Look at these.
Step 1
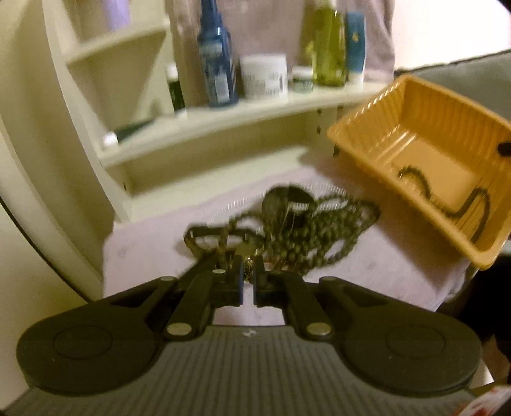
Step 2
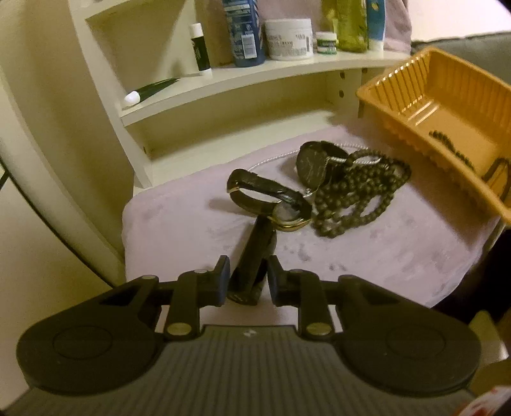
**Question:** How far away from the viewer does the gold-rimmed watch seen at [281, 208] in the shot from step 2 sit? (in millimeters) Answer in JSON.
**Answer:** {"result_mm": 207}

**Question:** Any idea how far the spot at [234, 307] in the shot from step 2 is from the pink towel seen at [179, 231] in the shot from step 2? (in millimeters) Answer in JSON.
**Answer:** {"result_mm": 96}

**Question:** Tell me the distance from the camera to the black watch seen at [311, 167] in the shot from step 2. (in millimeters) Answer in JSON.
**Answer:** {"result_mm": 224}

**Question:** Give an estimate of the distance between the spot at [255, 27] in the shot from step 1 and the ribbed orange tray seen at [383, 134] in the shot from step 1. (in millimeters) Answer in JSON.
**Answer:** {"result_mm": 256}

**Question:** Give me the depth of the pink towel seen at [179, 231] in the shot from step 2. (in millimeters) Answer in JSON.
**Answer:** {"result_mm": 221}

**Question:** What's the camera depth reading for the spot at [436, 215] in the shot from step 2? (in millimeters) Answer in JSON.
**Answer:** {"result_mm": 186}

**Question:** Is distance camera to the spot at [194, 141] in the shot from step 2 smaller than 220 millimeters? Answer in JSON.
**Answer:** {"result": false}

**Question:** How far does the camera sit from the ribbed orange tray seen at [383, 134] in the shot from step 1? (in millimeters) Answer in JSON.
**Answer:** {"result_mm": 328}

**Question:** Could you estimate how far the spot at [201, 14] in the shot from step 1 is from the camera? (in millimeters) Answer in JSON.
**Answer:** {"result_mm": 215}

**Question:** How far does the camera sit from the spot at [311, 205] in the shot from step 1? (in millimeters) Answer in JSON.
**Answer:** {"result_mm": 232}

